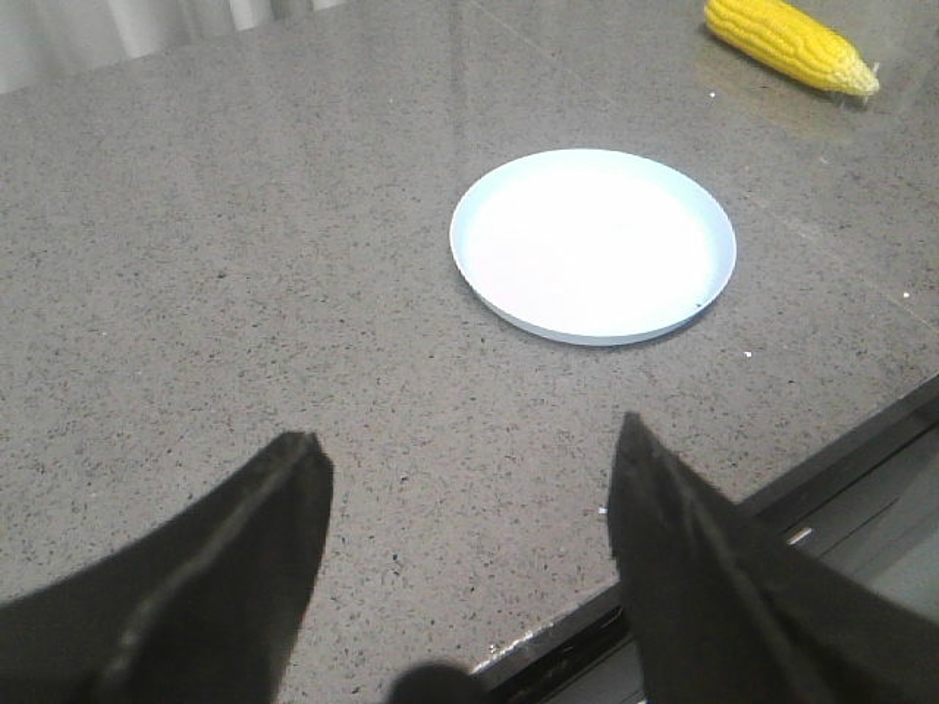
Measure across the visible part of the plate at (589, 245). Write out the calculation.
Real size ≈ 18.0 cm
Edge pixels: (451, 247), (735, 247)
Size in pixels = 735 - 451 = 284 px
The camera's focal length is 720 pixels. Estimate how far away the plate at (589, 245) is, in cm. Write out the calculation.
Depth = focal length × real size / size in pixels = 720 × 18.0 / 284 = 45.6 cm
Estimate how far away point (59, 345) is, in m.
0.438
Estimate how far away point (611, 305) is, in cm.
44.1
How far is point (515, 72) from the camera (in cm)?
64.4
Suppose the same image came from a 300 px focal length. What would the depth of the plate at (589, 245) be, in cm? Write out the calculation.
Depth = focal length × real size / size in pixels = 300 × 18.0 / 284 = 19.0 cm
